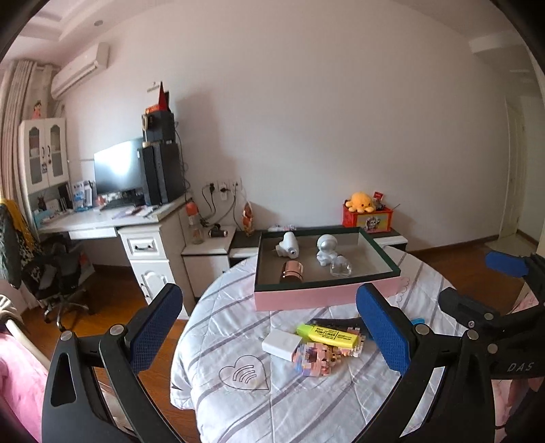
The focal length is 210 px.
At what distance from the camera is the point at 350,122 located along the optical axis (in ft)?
4.137

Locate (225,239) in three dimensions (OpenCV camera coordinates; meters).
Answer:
(-0.261, 0.094, 1.309)

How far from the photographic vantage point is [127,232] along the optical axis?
0.951m

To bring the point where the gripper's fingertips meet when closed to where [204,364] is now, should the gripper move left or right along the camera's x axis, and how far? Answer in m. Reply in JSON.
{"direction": "left", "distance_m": 0.088}

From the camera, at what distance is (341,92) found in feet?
3.911

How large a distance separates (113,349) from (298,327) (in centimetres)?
29.2

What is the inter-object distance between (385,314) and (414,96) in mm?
1908

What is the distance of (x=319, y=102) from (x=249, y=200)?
0.844 metres

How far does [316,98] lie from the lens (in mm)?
1215

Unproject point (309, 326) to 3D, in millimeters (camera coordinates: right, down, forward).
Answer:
(65, 155, 288)

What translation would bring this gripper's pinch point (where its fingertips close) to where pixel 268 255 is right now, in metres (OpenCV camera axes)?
(0.004, 0.043, 0.397)

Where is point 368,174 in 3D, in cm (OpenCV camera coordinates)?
(73.7, -35.8, 138.0)

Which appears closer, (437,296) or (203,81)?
(437,296)

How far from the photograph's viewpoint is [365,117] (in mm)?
1244

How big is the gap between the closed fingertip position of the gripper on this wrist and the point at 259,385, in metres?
0.189

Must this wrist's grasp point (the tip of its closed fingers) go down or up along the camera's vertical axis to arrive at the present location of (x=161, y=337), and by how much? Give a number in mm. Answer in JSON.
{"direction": "down", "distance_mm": 18}

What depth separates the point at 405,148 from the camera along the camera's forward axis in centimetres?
130.2

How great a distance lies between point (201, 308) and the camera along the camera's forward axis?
35.9cm

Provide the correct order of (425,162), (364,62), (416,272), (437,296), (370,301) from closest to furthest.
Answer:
(370,301) < (437,296) < (416,272) < (364,62) < (425,162)

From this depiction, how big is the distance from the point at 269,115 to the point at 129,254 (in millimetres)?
1223

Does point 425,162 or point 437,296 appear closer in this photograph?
point 437,296

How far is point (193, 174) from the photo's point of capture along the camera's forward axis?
4.533 ft

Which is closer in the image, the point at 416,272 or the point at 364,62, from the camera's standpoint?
the point at 416,272

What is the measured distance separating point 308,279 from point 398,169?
1.425 m

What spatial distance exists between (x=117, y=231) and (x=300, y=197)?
1.193 meters

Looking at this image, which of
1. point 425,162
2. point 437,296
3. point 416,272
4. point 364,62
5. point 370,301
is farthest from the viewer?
point 425,162

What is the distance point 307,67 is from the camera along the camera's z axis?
113.9 centimetres
